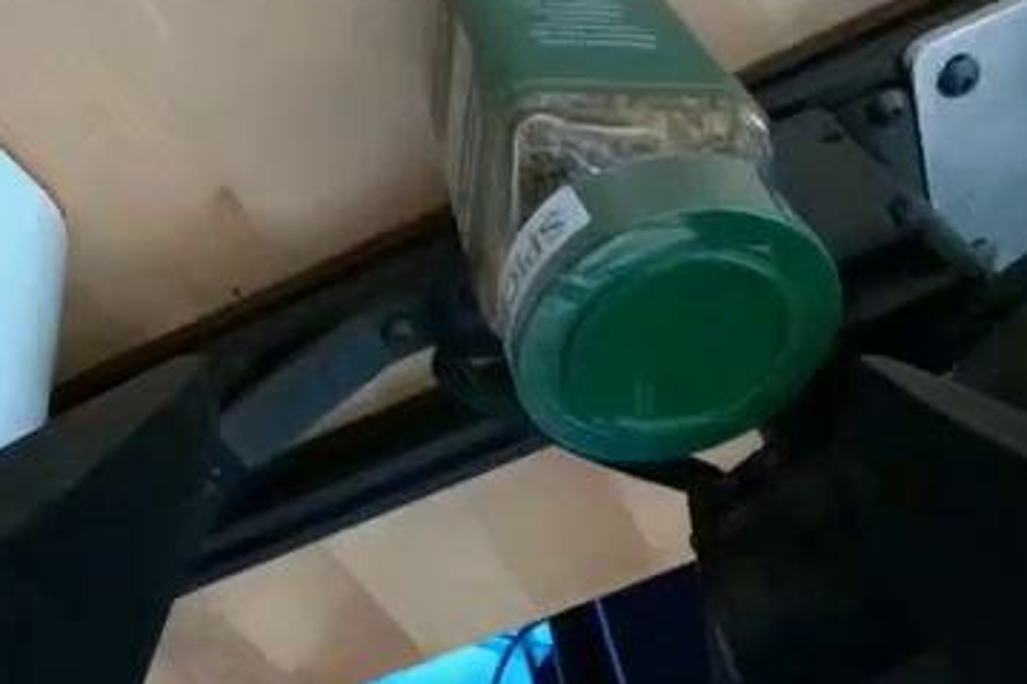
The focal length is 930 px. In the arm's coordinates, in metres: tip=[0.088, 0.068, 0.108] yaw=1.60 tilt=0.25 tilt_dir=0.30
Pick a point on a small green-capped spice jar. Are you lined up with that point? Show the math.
Small green-capped spice jar: at (656, 273)
Spot straight below the gripper: (516, 315)
Offset right in the image ≈ 0.017 m
Offset up in the image ≈ 0.008 m
Image right, in the arm's axes = (cos(yaw), sin(yaw)) = (cos(1.60), sin(1.60)) = (-0.029, 1.000)
Image up, in the arm's axes = (-sin(yaw), cos(yaw)) = (-1.000, -0.029)
Move = offset right × image right + offset up × image up = 0.017 × (-0.029, 1.000) + 0.008 × (-1.000, -0.029) = (-0.008, 0.017) m
Goal = tip + move = (0.088, 0.068) + (-0.008, 0.017) = (0.080, 0.085) m
Distance to move = √((-0.008)² + 0.017²) = 0.019 m
Lined up (within 0.02 m)? 0.019 < 0.02, so yes
